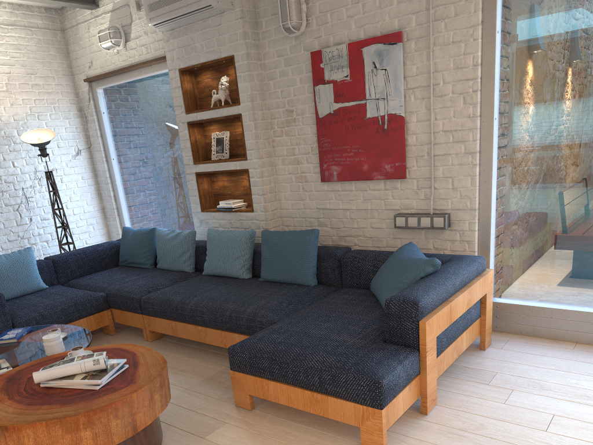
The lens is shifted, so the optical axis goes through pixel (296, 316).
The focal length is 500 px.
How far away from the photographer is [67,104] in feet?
18.5

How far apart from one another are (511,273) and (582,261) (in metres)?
0.44

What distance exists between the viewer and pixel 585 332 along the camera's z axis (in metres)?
3.31

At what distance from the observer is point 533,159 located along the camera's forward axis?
3225 millimetres

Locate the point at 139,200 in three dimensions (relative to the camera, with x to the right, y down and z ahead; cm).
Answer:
(-181, -134, 582)

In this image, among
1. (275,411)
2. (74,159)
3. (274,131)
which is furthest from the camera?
(74,159)

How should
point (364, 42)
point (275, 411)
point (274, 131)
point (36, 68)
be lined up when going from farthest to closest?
point (36, 68), point (274, 131), point (364, 42), point (275, 411)

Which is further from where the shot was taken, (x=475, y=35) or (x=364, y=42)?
(x=364, y=42)

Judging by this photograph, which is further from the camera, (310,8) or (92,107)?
(92,107)

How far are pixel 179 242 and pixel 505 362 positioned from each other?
2922 millimetres

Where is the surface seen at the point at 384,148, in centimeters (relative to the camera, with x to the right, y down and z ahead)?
(64, -122, 367)

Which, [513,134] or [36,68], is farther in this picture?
[36,68]

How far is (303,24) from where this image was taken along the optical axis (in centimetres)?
370

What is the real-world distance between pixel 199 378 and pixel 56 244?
11.0ft

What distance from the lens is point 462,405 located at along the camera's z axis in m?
2.77

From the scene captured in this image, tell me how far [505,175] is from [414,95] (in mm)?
825

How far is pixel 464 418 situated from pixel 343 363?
0.73m

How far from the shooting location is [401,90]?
3461mm

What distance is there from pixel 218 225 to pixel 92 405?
2839 mm

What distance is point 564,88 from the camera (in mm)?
3004

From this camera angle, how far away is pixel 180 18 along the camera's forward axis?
160 inches

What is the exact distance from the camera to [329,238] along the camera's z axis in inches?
168

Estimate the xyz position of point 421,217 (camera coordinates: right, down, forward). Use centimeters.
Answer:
(90, -71, 362)
